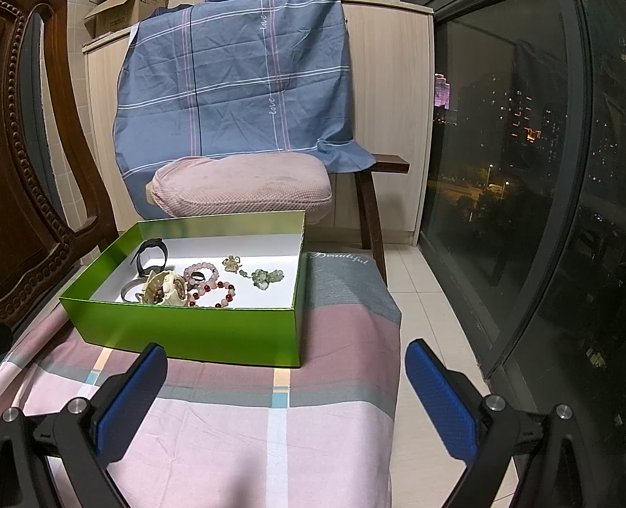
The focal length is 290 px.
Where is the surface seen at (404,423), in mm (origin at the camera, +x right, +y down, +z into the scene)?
(232, 409, 588)

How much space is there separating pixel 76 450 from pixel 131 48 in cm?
136.6

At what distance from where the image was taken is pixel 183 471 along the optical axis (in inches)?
6.14

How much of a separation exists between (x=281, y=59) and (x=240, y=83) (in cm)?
18.1

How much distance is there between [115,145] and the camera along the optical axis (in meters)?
0.85

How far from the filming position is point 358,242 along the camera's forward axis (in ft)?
4.35

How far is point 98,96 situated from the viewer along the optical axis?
0.92 m

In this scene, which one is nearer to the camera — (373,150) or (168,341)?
(168,341)

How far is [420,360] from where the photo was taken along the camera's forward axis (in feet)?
0.32

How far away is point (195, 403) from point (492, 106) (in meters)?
1.01

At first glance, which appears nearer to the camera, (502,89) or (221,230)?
(221,230)

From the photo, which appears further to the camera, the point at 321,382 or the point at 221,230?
the point at 221,230

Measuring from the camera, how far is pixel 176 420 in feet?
0.65

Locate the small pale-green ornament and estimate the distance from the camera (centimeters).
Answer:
[266,277], 37.2 centimeters

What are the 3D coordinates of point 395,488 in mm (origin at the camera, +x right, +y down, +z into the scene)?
(189, 490, 434)

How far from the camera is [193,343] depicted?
24.3 centimetres

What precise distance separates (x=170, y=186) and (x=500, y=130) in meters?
0.90

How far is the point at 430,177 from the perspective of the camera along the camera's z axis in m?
1.17
